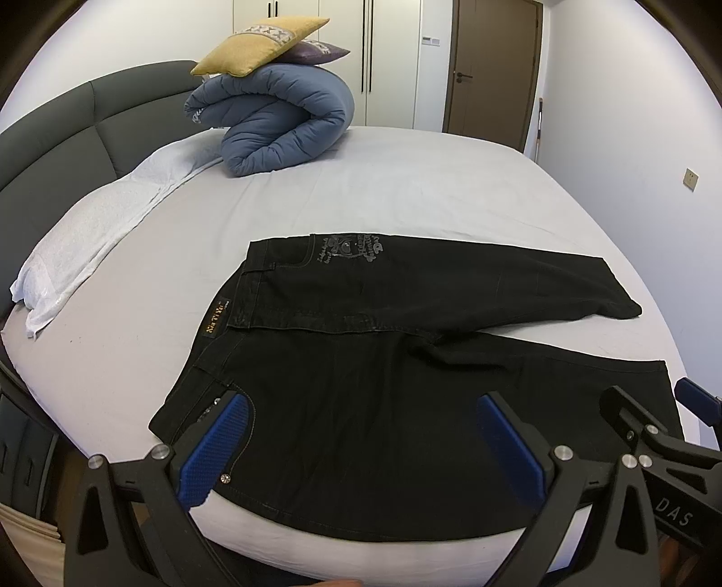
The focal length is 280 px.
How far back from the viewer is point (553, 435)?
246mm

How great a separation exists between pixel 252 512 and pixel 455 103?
3125 mm

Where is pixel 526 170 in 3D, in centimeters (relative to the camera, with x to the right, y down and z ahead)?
(69.2, -59.7, 91.5)

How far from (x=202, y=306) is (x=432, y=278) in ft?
1.186

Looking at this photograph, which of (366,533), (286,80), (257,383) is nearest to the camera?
(366,533)

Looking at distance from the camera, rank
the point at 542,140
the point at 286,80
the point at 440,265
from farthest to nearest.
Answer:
1. the point at 542,140
2. the point at 286,80
3. the point at 440,265

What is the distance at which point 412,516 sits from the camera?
20.1cm

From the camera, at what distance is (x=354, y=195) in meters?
0.626

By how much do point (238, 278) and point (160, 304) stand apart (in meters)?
0.158

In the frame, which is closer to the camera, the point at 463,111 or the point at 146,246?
the point at 146,246

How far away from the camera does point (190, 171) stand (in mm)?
857

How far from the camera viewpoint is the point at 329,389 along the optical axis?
0.291 meters

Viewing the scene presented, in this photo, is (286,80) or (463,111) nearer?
(286,80)

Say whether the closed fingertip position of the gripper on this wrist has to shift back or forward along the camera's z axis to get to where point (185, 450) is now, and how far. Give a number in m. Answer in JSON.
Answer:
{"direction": "back", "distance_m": 0.063}

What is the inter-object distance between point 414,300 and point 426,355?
8.9 cm

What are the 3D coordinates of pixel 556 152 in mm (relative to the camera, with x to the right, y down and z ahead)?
(1870, -1538, 1864)

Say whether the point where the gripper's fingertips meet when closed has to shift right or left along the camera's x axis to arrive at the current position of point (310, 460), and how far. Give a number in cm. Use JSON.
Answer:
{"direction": "left", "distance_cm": 5.1}

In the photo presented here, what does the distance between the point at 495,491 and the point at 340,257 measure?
0.393 metres

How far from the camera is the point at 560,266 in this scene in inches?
18.13

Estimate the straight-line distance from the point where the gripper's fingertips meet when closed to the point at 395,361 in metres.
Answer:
0.194

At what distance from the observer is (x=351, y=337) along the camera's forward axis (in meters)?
0.339

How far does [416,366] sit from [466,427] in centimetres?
9.3

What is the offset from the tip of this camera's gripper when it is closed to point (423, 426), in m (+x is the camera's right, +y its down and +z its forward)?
(0.063, 0.085, 0.136)

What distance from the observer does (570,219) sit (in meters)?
0.634

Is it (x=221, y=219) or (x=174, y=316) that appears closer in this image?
(x=174, y=316)

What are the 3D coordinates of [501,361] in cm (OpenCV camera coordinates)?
(17.5, 6.3, 31.7)

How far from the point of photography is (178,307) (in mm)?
380
